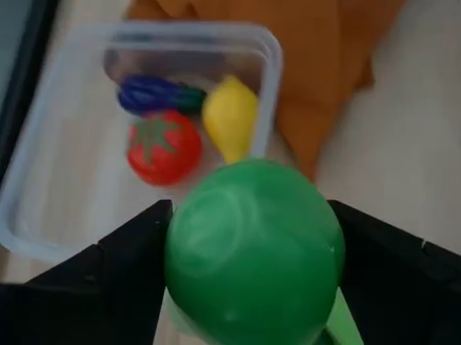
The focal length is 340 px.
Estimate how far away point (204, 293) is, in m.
0.072
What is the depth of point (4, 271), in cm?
28.8
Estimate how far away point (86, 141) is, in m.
0.305
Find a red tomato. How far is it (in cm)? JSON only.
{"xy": [164, 148], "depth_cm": 22.7}
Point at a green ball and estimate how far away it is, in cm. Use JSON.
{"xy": [255, 250], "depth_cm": 7.0}
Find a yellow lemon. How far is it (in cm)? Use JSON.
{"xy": [228, 116], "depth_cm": 23.0}
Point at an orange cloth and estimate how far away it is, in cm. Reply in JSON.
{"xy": [321, 40], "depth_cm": 21.7}
